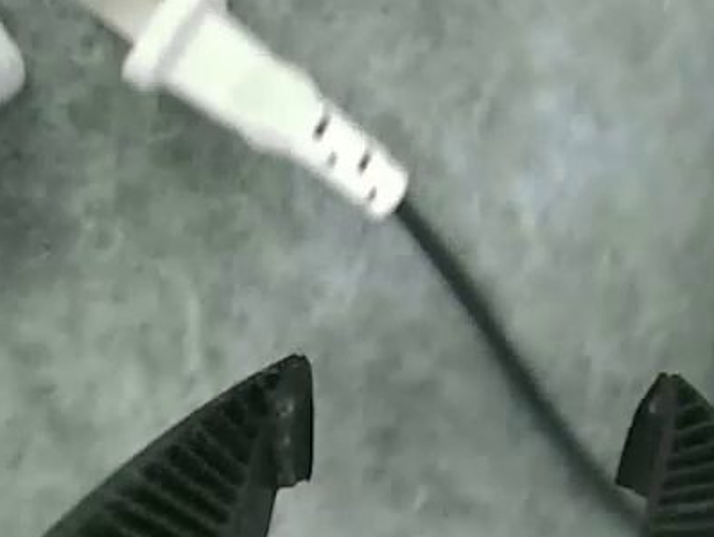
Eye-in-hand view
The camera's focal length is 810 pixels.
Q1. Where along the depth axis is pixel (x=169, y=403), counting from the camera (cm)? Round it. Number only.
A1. 13

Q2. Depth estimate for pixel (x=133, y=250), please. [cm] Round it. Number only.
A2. 12

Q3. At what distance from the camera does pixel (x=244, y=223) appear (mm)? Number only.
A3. 125

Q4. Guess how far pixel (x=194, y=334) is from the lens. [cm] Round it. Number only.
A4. 13

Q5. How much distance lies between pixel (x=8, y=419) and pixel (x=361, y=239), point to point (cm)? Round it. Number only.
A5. 6

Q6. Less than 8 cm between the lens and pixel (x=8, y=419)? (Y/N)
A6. N

